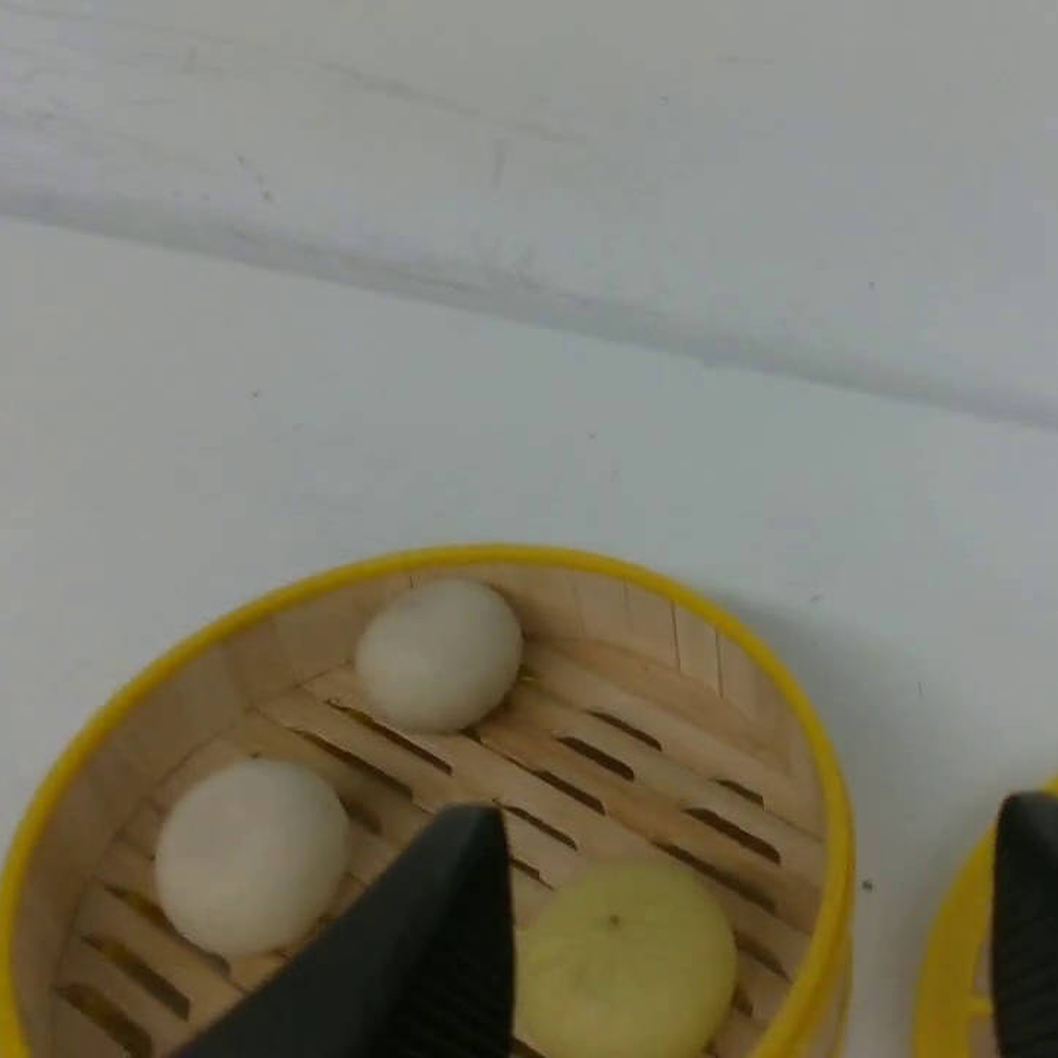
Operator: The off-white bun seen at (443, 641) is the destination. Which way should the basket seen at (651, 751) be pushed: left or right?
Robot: left
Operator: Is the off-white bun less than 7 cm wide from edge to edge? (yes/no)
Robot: yes
